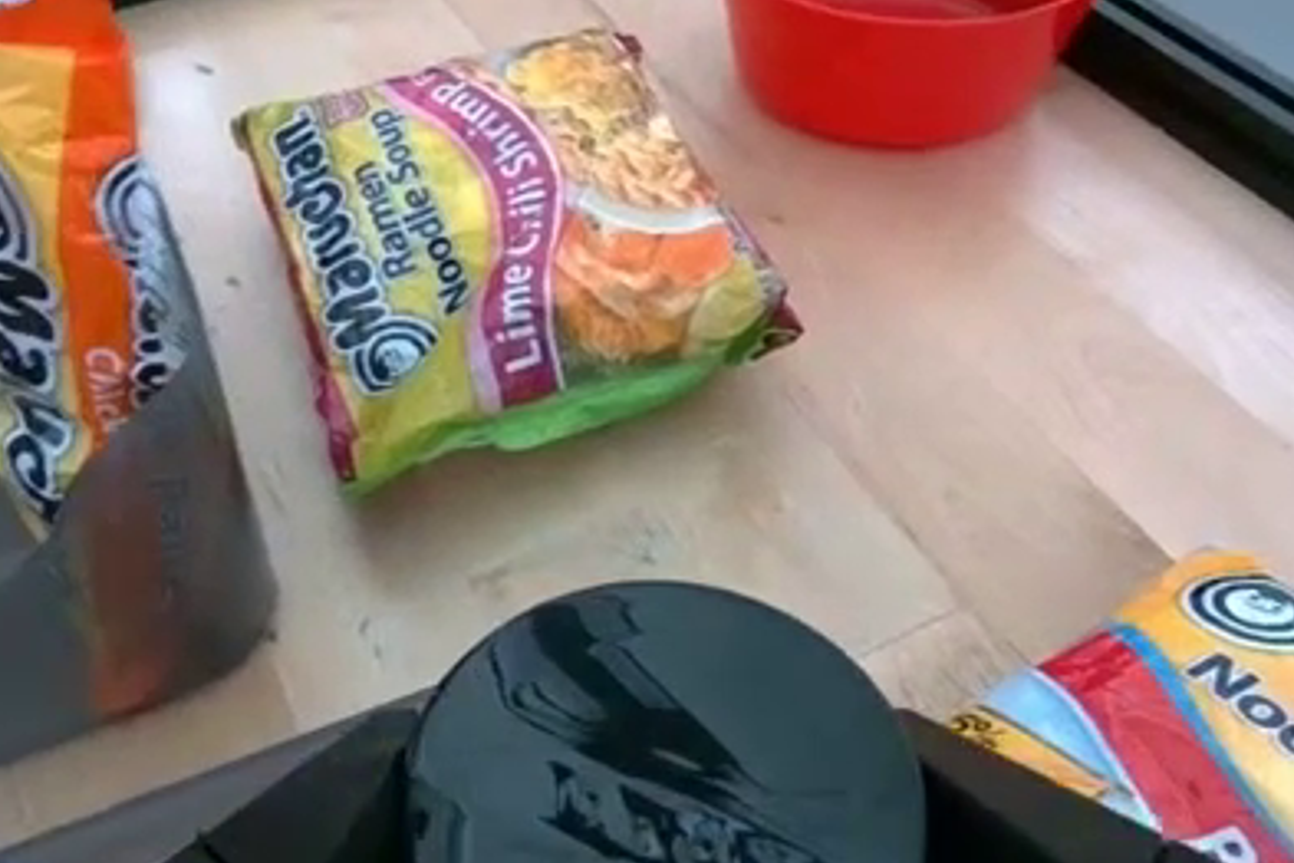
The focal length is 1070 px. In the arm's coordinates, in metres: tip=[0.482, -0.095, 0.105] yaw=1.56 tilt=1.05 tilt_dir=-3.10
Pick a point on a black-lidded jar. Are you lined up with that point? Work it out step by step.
Black-lidded jar: pixel (666, 858)
Spot straight below the gripper: (638, 751)
Error right in the picture ~ 0.002 m
Error up in the picture ~ -0.020 m
Picture right, in the arm's axes = (cos(yaw), sin(yaw)) = (cos(1.56), sin(1.56)) = (0.011, 1.000)
Picture up, in the arm's axes = (-sin(yaw), cos(yaw)) = (-1.000, 0.011)
Move = error right * picture right + error up * picture up = 0.002 * (0.011, 1.000) + (-0.020) * (-1.000, 0.011) = (0.020, 0.002) m
New position = tip + move = (0.482, -0.095) + (0.020, 0.002) = (0.502, -0.093) m
Length of the move = sqrt(0.020**2 + 0.002**2) = 0.02010 m
Lined up (within 0.02 m)? 0.02010 >= 0.02, so no
